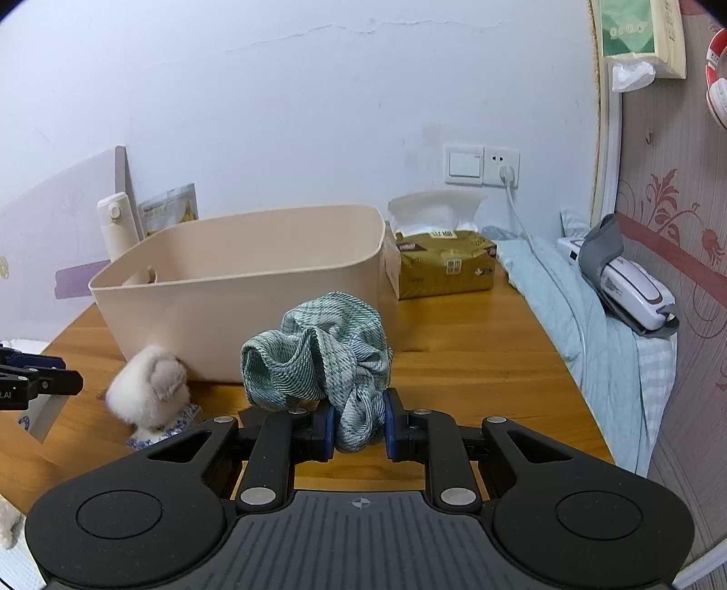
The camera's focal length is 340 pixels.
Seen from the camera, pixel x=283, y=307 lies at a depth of 248 mm.
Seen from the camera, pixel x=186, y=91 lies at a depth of 582 mm.
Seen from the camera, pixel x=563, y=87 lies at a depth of 534 mm.
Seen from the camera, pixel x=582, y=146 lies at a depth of 604 mm.
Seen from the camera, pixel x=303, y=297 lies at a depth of 244 mm.
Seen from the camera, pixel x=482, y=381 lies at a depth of 298 mm.
